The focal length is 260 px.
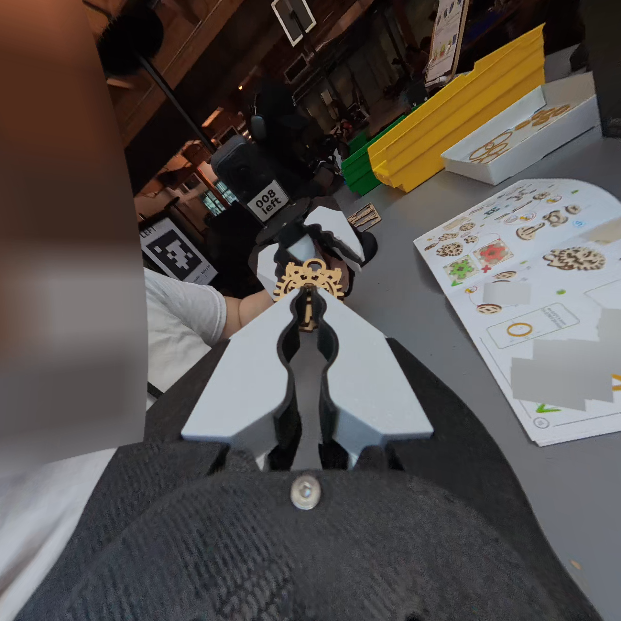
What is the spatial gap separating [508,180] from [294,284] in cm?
36.2

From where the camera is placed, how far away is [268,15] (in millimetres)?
3879

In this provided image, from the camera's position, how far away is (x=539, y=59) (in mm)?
430

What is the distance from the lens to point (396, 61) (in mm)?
4782

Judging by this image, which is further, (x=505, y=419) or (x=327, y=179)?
(x=327, y=179)

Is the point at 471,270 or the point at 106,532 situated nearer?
the point at 106,532

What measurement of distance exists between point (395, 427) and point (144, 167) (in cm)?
599.4

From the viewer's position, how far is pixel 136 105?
4.135 m

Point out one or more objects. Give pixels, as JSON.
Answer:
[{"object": "instruction sheet", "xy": [524, 302]}]

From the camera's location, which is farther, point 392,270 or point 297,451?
point 392,270

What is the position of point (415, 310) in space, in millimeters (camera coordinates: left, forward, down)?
(-111, 275, 0)

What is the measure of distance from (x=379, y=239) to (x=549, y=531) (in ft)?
1.388

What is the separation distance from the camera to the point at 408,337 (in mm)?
254

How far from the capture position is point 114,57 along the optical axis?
4.594ft

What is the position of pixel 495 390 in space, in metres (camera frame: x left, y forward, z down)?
(-0.122, 0.172, 0.053)

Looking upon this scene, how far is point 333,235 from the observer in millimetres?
194

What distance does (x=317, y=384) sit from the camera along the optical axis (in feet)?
0.934

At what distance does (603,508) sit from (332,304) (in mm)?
146
